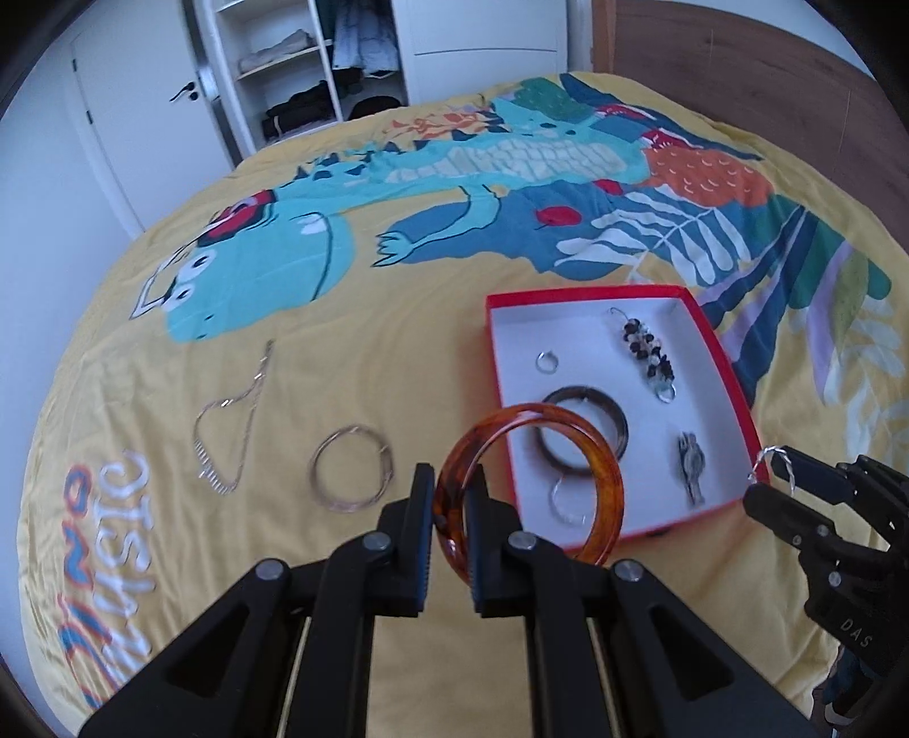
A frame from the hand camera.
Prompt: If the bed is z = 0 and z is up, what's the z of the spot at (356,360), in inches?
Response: 0.0 in

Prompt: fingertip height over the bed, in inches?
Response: 4.4 in

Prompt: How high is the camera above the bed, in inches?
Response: 9.5 in

